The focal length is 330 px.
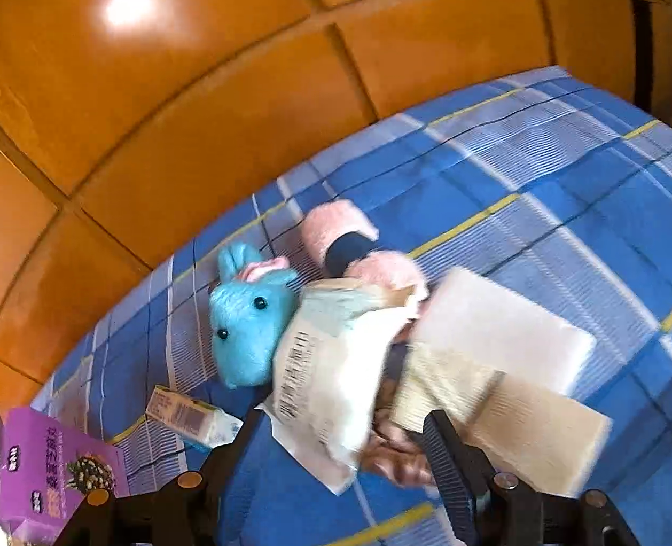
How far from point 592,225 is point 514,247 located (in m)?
0.073

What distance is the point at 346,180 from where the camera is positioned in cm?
34.1

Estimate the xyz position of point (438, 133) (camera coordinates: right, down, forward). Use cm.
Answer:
(11.2, -16.2, 33.5)

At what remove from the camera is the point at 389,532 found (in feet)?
0.434

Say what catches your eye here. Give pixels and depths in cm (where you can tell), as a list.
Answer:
- pinkish scrunchie [402, 457]: 14.1 cm
- white wipes packet [327, 372]: 16.5 cm
- blue plush bunny [247, 329]: 19.7 cm
- blue tissue box [188, 414]: 17.4 cm
- purple carton [49, 468]
- folded cream cloth [447, 387]: 14.5 cm

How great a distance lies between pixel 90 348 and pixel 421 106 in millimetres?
581

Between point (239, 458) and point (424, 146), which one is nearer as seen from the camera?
point (239, 458)

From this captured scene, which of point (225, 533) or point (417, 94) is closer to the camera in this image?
point (225, 533)

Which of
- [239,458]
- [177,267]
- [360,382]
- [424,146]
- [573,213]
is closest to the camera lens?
[239,458]

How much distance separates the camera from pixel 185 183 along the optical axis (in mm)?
383

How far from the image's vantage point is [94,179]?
1.052ft

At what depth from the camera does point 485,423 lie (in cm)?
12.6

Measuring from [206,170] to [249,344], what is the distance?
28.4 cm

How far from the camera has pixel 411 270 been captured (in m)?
0.203

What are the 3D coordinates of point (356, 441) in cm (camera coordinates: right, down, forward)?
(1.0, 8.8, 15.6)

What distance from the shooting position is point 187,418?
0.568 ft

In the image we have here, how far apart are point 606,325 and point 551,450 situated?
10.6cm

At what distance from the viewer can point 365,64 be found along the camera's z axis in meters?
0.361
